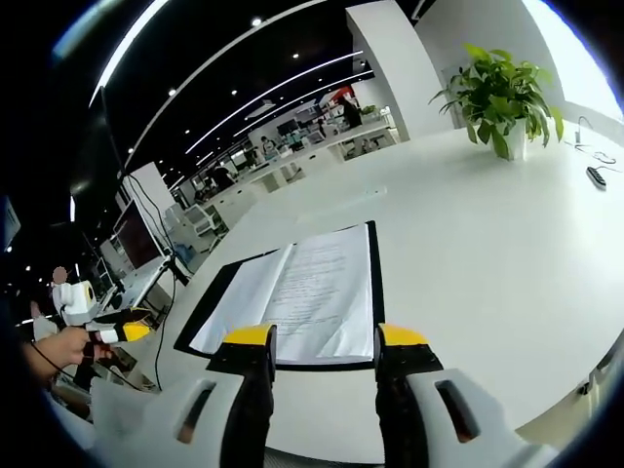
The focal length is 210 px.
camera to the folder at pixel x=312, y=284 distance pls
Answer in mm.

347 millimeters.

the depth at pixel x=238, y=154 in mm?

5347 millimeters.

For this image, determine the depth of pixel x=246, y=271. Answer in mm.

514 millimeters.

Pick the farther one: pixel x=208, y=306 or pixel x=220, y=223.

Pixel x=220, y=223.

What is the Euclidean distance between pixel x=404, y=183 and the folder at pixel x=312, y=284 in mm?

397 millimeters.

